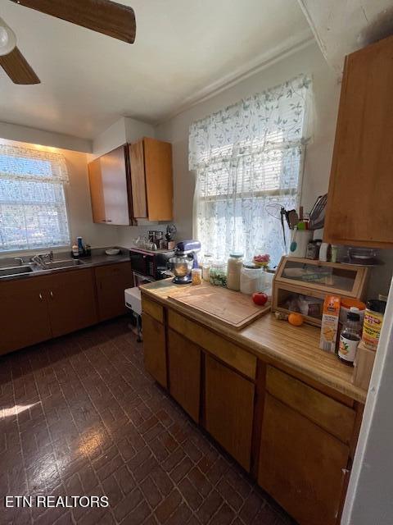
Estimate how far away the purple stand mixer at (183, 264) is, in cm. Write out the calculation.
Edge pixels: (186, 240), (182, 283)
Physical size ~ 36.7 cm
Size in the image = sqrt((186 - 182)**2 + (283 - 240)**2) = 43 px
Focal length ~ 210 px
Distance from the camera = focal length * physical size / size in the image = 210 * 36.7 / 43 = 179.2 cm
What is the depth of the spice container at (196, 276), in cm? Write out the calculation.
Edge pixels: (196, 268), (196, 285)
Physical size ~ 13.1 cm
Size in the image = 285 - 268 = 17 px
Distance from the camera = focal length * physical size / size in the image = 210 * 13.1 / 17 = 161.8 cm
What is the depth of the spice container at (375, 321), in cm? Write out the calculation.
Edge pixels: (378, 299), (368, 347)
Physical size ~ 15.8 cm
Size in the image = sqrt((378 - 368)**2 + (347 - 299)**2) = 49 px
Distance from the camera = focal length * physical size / size in the image = 210 * 15.8 / 49 = 67.7 cm
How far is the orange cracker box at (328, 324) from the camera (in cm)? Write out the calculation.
Edge pixels: (332, 295), (327, 351)
Physical size ~ 23.2 cm
Size in the image = sqrt((332 - 327)**2 + (351 - 295)**2) = 56 px
Distance from the camera = focal length * physical size / size in the image = 210 * 23.2 / 56 = 87.0 cm
